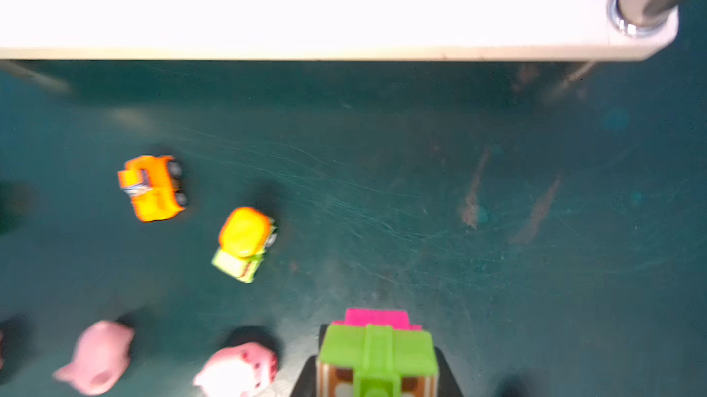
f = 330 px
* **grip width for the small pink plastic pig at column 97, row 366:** 37 mm
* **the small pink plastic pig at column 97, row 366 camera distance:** 231 mm
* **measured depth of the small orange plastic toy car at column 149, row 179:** 241 mm
